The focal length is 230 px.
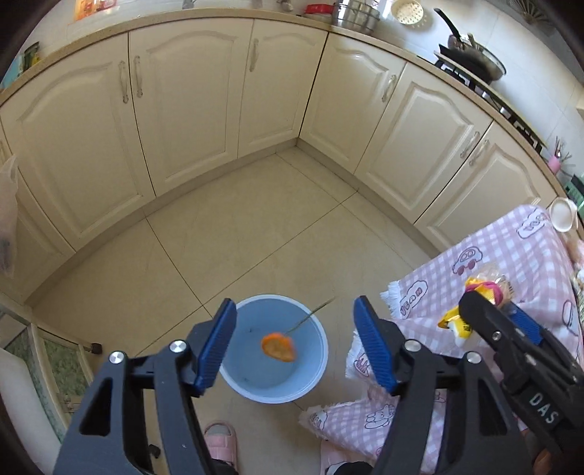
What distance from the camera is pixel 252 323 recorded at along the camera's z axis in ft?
2.043

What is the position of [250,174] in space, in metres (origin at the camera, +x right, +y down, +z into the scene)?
(-0.223, -0.357, 1.102)

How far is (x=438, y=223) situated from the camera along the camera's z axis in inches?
36.22

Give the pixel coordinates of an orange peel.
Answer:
(277, 346)

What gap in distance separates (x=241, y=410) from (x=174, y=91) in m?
1.038

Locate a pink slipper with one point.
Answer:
[218,439]

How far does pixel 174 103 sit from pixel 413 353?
839mm

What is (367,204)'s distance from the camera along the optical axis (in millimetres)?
1160

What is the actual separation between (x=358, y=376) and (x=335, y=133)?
3.586ft

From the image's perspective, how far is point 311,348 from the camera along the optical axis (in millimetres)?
528

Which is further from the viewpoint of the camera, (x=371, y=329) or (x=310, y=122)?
(x=310, y=122)

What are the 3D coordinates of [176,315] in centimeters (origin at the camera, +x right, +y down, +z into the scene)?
(-40.0, 24.4, 66.6)

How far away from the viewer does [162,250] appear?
0.780 metres

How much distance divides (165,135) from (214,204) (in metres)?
0.392

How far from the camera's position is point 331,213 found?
1.066 m

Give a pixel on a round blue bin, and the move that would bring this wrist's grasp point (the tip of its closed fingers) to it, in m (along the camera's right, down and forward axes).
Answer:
(324, 351), offset (0.068, 0.202, 0.325)

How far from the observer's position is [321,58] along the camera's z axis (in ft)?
2.721

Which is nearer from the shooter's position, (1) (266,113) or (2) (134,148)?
(2) (134,148)

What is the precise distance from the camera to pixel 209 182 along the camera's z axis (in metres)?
1.015

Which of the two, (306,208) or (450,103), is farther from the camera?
(306,208)
